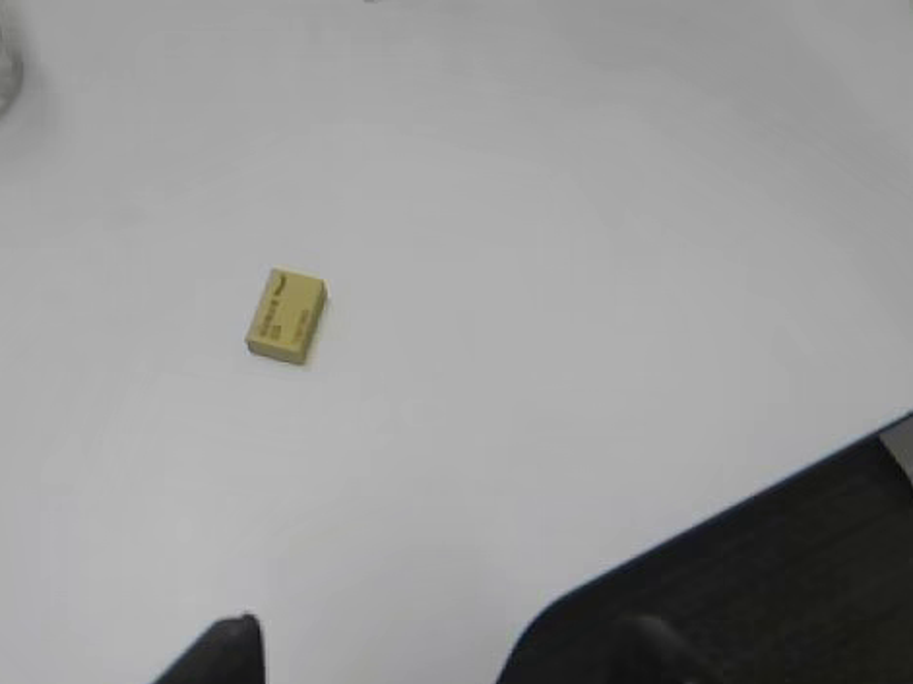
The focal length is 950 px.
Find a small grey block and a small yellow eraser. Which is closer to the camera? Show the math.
Small grey block: pixel (910, 440), depth ≈ 103.9 cm
Small yellow eraser: pixel (293, 299), depth ≈ 35.4 cm
Comparison: 35.4 < 103.9
Closer to the camera: small yellow eraser
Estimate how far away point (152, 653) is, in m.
0.313
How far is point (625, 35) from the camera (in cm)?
42.4
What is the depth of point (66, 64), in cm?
40.9
